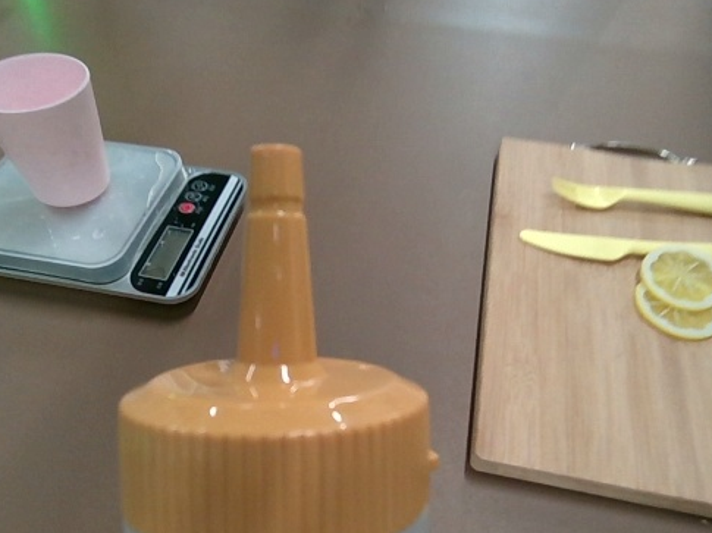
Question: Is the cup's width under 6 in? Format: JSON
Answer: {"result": true}

